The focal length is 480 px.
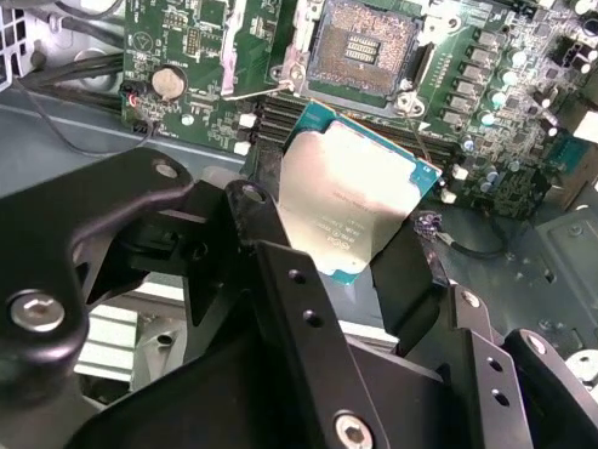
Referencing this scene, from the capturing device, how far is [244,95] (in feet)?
1.03

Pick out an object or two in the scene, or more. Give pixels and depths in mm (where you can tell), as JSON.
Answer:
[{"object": "round coin battery", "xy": [169, 81], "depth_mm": 305}, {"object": "cpu cover", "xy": [234, 37]}]

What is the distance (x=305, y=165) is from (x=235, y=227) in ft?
0.14

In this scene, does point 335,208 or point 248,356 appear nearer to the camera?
point 248,356

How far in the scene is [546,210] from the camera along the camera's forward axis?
331 millimetres

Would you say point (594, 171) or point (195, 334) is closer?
point (195, 334)

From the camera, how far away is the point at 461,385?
87 mm

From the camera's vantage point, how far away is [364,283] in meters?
0.26

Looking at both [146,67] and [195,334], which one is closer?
[195,334]

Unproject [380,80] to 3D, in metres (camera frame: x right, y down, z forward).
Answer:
(0.051, -0.091, 0.302)

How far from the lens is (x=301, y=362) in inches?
2.73

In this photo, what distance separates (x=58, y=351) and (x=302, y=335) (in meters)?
0.03

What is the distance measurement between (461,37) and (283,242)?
24.4 centimetres

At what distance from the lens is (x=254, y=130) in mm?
320

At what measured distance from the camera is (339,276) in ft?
0.51

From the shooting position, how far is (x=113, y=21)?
305 millimetres

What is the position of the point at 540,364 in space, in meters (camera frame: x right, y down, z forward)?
(0.053, 0.031, 0.105)

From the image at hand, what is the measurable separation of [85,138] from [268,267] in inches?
10.54
